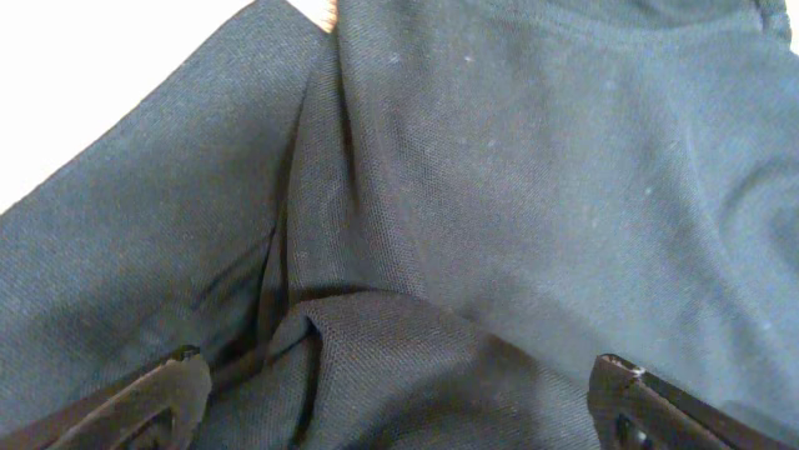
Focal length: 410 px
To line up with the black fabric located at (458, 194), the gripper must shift right.
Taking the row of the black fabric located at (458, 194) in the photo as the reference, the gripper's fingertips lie below it.
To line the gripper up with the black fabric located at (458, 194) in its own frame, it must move 0.5 inches up.
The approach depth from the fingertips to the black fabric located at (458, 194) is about 3.1 inches.
